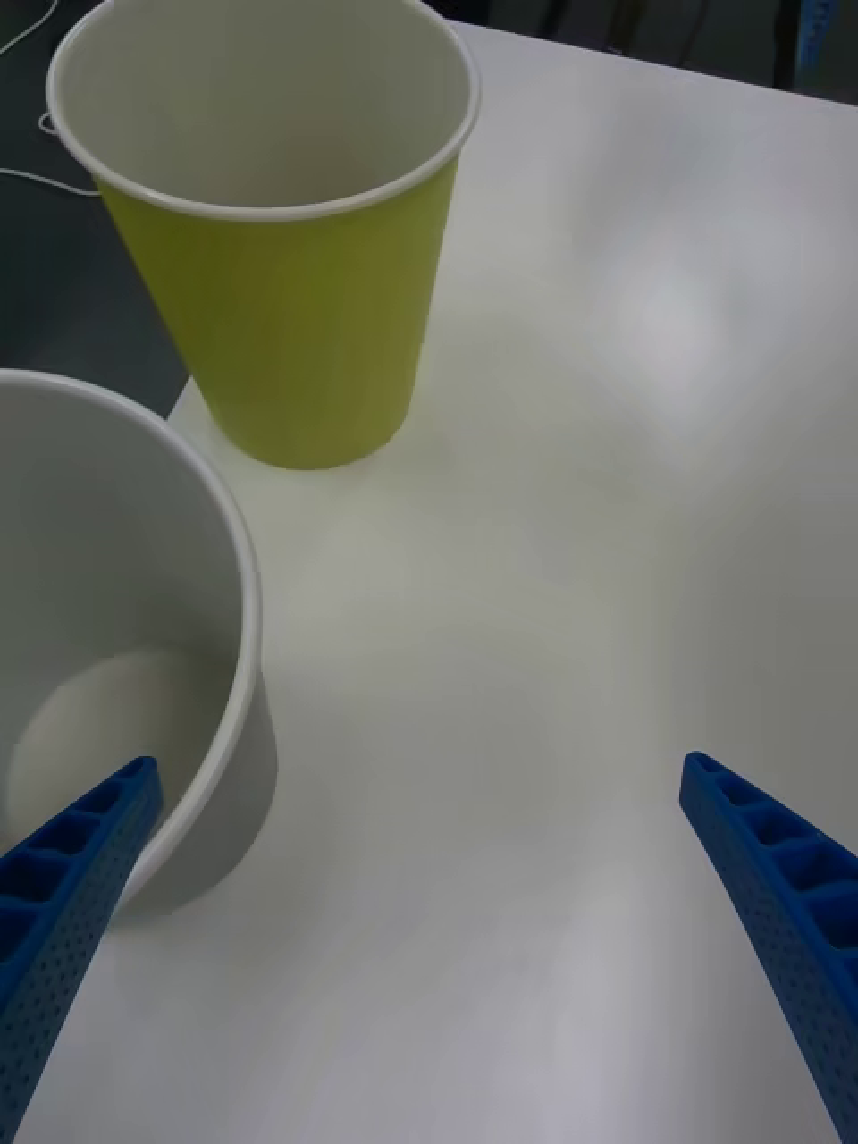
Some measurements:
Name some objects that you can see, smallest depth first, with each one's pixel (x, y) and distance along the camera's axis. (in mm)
- white paper cup: [131, 590]; 383 mm
- yellow-green paper cup: [277, 176]; 475 mm

